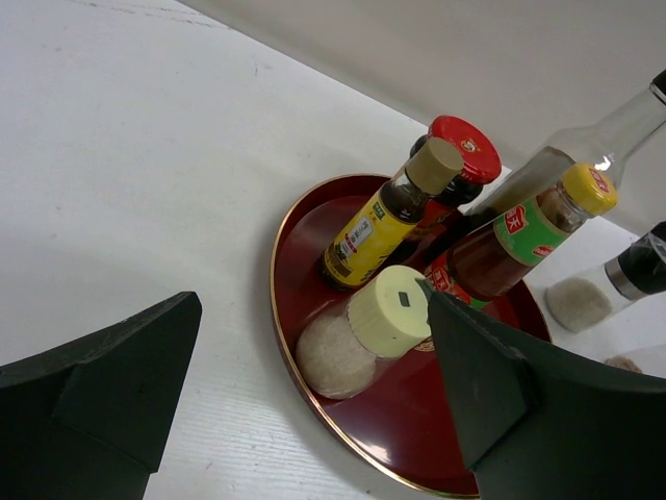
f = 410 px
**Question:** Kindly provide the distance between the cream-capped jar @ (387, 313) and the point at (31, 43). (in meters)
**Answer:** 0.390

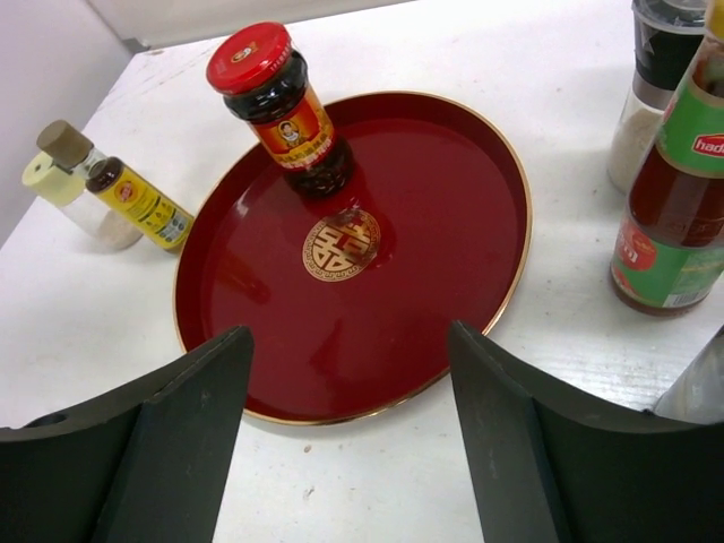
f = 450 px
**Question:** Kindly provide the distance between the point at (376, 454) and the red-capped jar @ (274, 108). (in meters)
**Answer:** 0.247

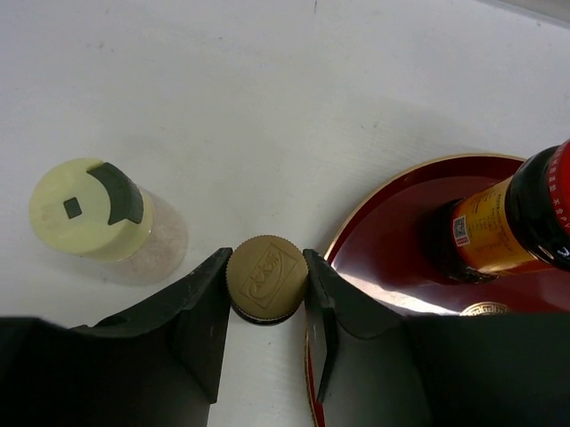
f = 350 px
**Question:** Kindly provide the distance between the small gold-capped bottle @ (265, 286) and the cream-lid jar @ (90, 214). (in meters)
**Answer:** 0.095

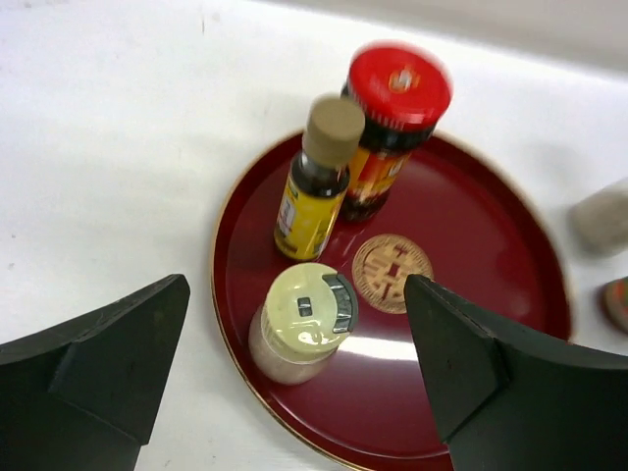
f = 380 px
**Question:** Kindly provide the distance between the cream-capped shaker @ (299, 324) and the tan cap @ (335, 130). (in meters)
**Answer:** 0.096

